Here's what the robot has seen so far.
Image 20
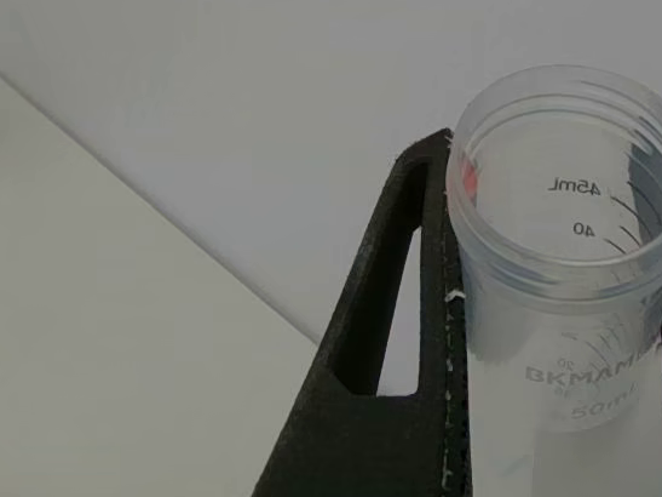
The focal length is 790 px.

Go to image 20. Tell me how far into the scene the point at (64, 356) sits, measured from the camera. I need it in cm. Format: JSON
{"result_cm": 35.8}
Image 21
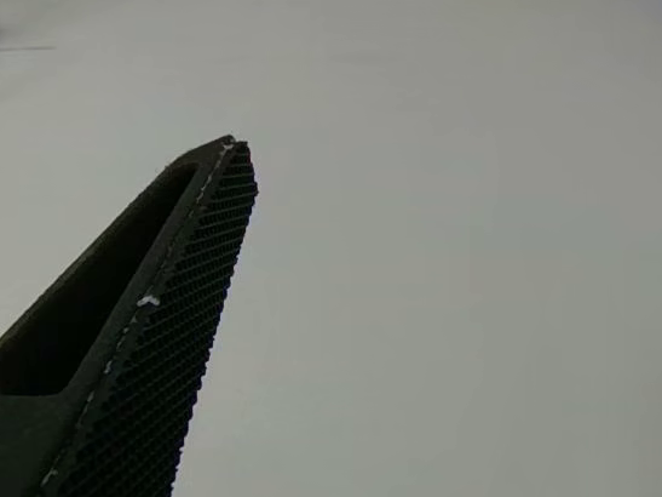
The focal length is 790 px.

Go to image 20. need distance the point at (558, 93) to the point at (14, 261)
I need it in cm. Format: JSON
{"result_cm": 31.4}
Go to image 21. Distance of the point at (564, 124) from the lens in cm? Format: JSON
{"result_cm": 36.6}
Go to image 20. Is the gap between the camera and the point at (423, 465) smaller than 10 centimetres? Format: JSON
{"result": true}
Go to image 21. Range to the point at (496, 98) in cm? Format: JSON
{"result_cm": 39.0}
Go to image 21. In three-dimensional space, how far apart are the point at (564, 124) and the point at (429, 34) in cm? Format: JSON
{"result_cm": 11.8}
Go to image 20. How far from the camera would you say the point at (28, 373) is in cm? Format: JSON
{"result_cm": 34.6}
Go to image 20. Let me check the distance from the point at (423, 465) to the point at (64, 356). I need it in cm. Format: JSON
{"result_cm": 30.5}
